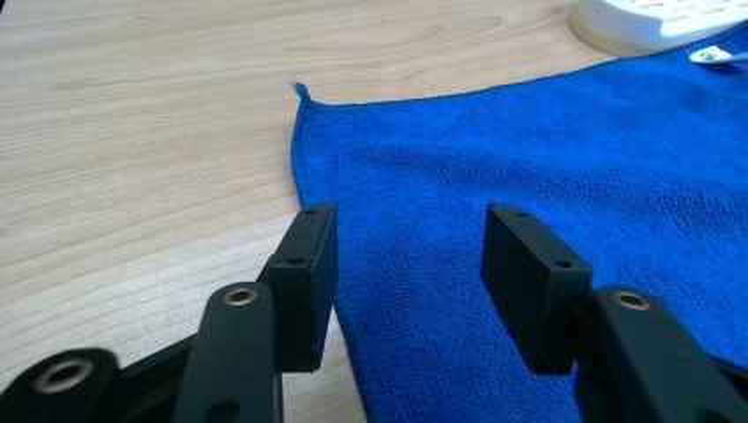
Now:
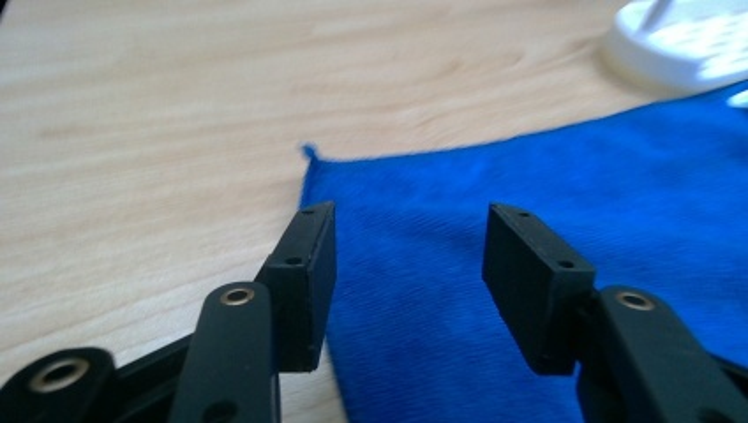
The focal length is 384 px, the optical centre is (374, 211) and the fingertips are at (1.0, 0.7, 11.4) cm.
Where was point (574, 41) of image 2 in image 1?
[548, 8]
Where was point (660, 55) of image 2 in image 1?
[629, 17]
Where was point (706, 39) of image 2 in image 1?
[672, 3]
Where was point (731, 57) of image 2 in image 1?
[695, 18]
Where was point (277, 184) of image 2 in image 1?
[273, 127]
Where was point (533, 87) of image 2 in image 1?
[509, 47]
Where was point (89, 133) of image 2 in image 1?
[99, 85]
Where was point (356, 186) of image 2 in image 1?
[346, 126]
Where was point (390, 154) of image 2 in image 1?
[376, 100]
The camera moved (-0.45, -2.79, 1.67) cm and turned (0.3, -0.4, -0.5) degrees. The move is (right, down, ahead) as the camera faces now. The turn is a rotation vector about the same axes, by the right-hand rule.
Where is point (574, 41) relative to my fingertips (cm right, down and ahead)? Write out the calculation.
Match in image 1: (548, 8)
Lens distortion: small
Corrected for the turn = (548, 8) rotated by (-0.3, 0.4, 0.5) degrees = (553, 11)
Shift in y = 11 - 41 = -30 px
Pixels from centre = 11 - 211 = -200 px
Depth = (focal length × move down - pixels from centre × move ahead) / shift = (384 × (-2.79) - (-200) × 1.67) / (-30) = (-1071.36 - (-334)) / (-30) = -737.36 / (-30) = 24.6 cm
Right of the camera ≈ 13.0 cm
Down from the camera ≈ -11.0 cm
From the fingertips = (right, down, depth) - fingertips = (13.0, -11.0, 24.6) - (1.0, 0.7, 11.4) = (12.0, -11.7, 13.2) cm
Between the fingers? no
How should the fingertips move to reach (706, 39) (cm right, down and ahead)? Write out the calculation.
Match in image 1: (672, 3)
Lens distortion: small
Corrected for the turn = (672, 3) rotated by (-0.3, 0.4, 0.5) degrees = (677, 7)
Shift in y = 7 - 39 = -32 px
Pixels from centre = 7 - 211 = -204 px
Depth = (focal length × move down - pixels from centre × move ahead) / shift = (384 × (-2.79) - (-204) × 1.67) / (-32) = (-1071.36 - (-340.68)) / (-32) = -730.68 / (-32) = 22.8 cm
Right of the camera ≈ 19.9 cm
Down from the camera ≈ -10.3 cm
From the fingertips = (right, down, depth) - fingertips = (19.9, -10.3, 22.8) - (1.0, 0.7, 11.4) = (18.9, -11.0, 11.4) cm
Between the fingers? no
